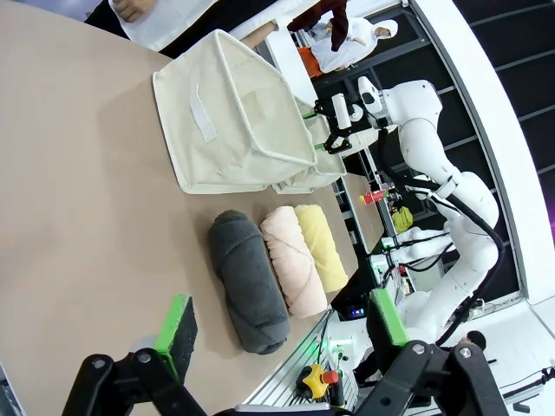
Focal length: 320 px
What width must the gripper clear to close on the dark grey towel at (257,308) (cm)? ~7.0 cm.
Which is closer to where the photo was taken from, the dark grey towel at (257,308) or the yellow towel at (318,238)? The dark grey towel.
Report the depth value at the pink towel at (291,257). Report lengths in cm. ~58.1 cm.
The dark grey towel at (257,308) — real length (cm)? ~21.4 cm.
